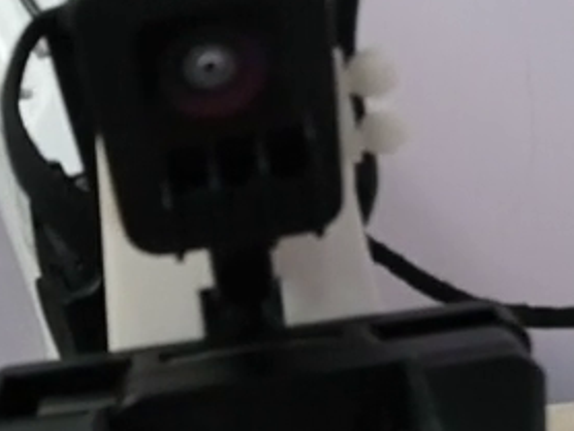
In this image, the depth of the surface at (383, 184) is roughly 72 centimetres.
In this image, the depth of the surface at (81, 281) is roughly 31 centimetres.
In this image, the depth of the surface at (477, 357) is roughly 17 centimetres.
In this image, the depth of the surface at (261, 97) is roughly 15 centimetres.
